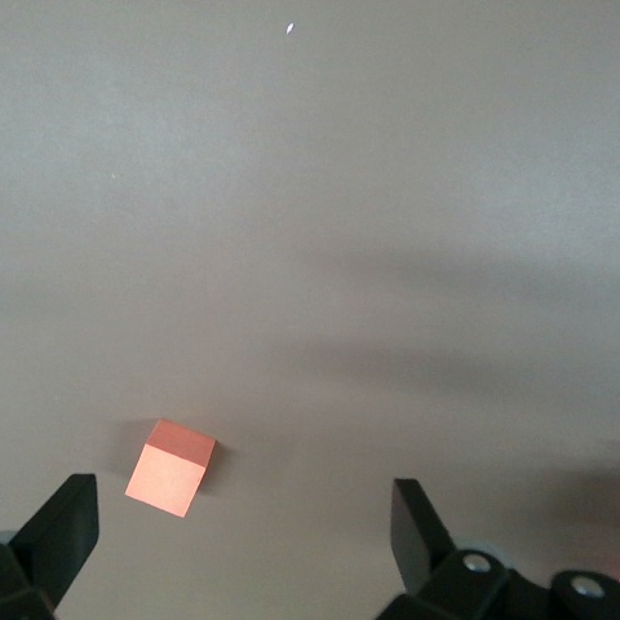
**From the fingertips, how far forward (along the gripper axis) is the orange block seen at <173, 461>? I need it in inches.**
11.9 inches.

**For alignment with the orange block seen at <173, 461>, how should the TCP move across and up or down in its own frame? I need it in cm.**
Left 8.8 centimeters, down 10.4 centimeters.

